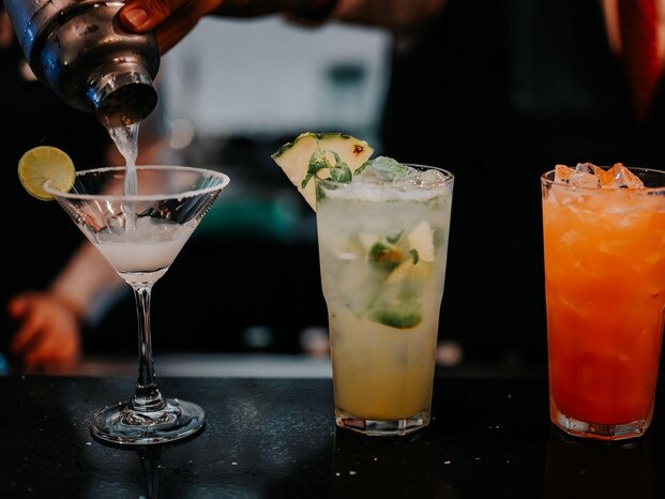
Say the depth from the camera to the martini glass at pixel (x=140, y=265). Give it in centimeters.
84.9 cm

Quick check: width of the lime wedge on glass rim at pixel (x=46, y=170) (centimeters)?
3.5 cm

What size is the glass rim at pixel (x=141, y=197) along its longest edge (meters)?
0.108 m

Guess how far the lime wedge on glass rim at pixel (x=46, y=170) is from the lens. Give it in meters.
0.853 m

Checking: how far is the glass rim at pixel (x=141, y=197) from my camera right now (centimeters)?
80.3 cm

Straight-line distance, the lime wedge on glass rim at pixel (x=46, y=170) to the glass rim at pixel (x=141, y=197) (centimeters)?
8.4 cm

